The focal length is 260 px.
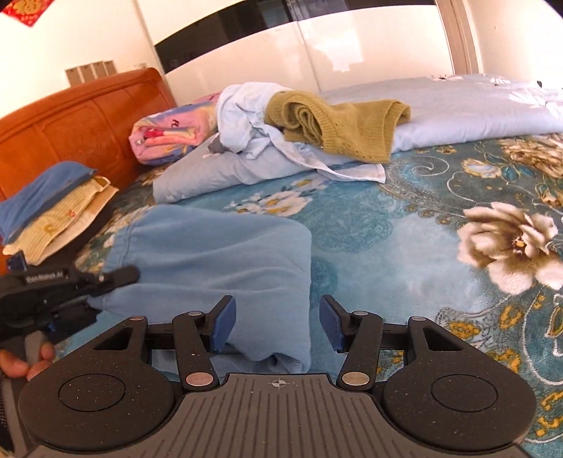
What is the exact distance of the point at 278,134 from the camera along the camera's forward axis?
525 mm

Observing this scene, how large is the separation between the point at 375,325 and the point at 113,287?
0.214 metres

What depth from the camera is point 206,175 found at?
1.921ft

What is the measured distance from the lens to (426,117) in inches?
18.04

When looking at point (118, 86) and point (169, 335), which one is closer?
point (169, 335)

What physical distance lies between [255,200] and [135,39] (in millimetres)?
1944

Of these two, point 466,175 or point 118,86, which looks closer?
point 466,175

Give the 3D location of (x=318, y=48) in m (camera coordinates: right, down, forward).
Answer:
(0.271, -1.294, 1.408)

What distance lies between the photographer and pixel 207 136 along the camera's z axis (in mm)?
1118

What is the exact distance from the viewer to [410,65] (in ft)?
4.414

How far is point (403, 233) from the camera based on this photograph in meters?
0.292

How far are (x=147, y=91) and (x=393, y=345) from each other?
68.58 inches

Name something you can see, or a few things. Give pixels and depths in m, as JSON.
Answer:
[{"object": "olive sweater", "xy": [337, 119], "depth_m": 0.420}, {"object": "pale blue shirt", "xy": [246, 116], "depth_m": 0.530}, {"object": "teal floral bedspread", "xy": [422, 246], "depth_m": 0.261}, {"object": "pink blanket", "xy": [165, 134], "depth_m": 1.083}, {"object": "rolled light blue quilt", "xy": [474, 105], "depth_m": 0.453}, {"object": "orange headboard", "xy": [81, 123], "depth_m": 0.837}]

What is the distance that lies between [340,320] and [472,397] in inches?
2.32

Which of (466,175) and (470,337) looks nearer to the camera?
(470,337)

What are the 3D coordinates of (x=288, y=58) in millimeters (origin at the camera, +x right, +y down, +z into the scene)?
(70, -1247, 1482)

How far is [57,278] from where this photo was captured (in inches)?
6.05

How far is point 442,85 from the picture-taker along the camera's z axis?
78.4 centimetres
